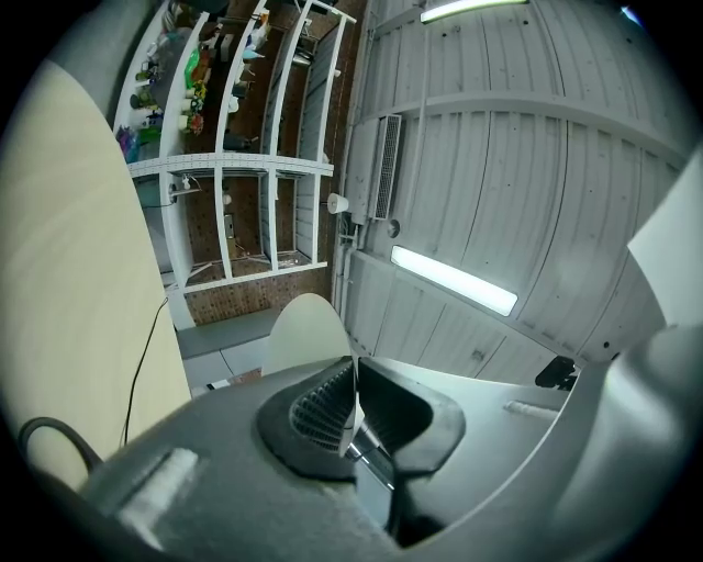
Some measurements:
The distance between the lens and the surface at (477, 144) is 1.0 m.
The distance between the lens and the surface at (363, 349) is 2.9 m.
The distance between the lens and the surface at (313, 163) is 1.2 m.
The distance between the lens and the surface at (288, 192) is 1.8 m.
The distance between the lens and the surface at (326, 290) is 2.7 m.
The distance between the lens and the surface at (406, 356) is 2.1 m.
The scene depth at the surface at (209, 328) is 1.6 m.
